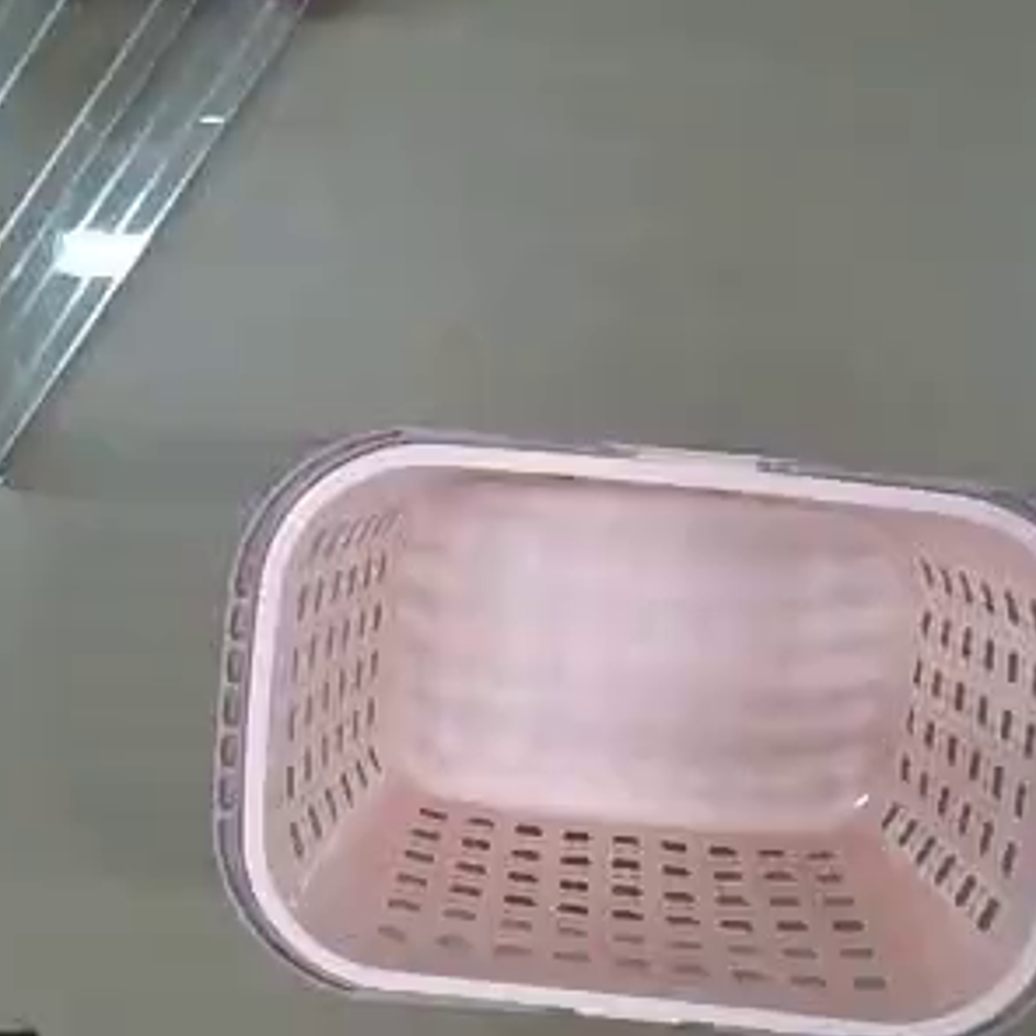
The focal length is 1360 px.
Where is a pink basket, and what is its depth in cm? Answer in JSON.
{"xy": [624, 736], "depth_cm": 63.2}
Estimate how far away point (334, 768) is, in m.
0.561
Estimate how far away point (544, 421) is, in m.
0.615
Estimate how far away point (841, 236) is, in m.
0.597
